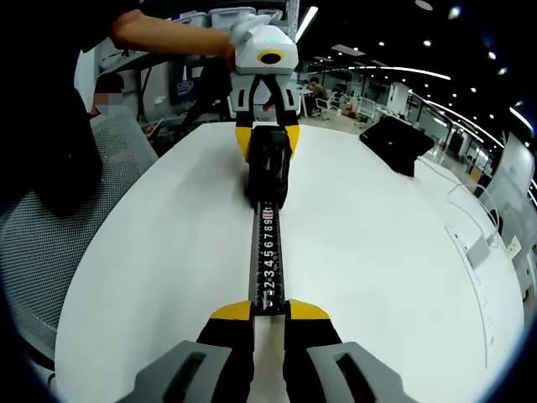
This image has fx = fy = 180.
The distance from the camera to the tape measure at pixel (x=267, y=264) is 14.4 cm.
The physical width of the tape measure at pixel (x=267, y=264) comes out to 2.5 cm.
